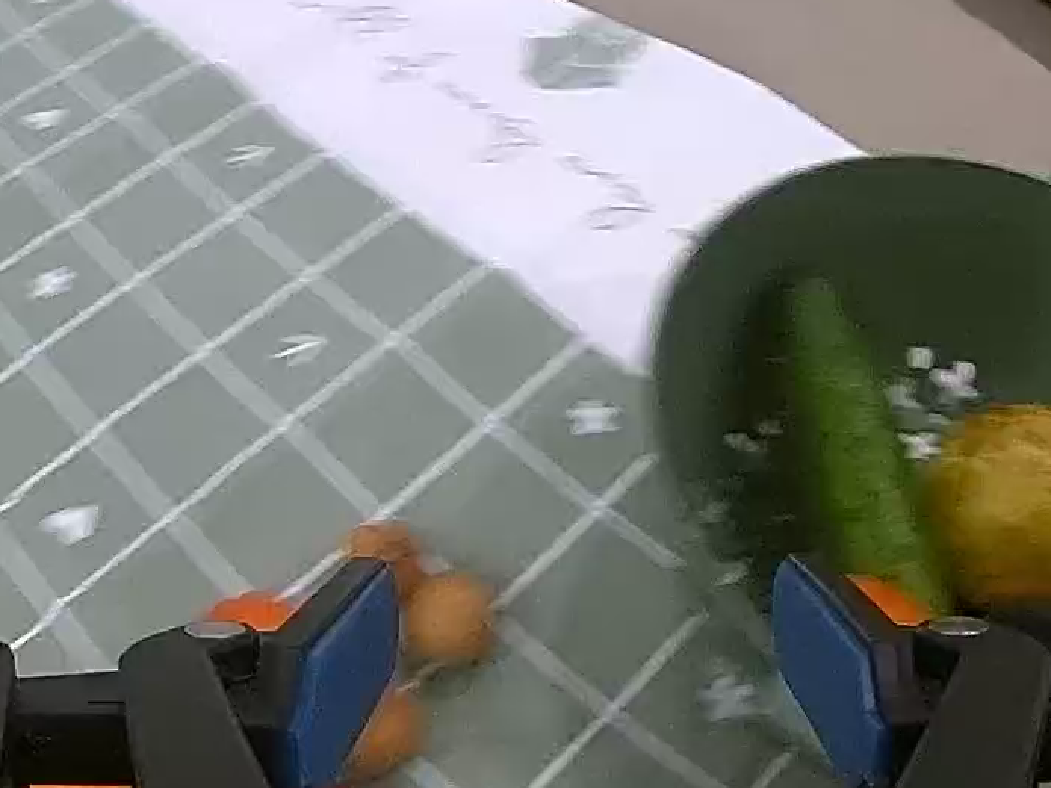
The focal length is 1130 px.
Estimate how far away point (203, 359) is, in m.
0.380
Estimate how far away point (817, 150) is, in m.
0.464
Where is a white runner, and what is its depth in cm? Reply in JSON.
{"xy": [396, 41], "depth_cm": 50.1}
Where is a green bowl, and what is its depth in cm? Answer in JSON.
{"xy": [994, 266], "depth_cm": 36.2}
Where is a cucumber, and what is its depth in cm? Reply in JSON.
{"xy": [850, 465], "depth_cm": 30.7}
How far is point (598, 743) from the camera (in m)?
0.302
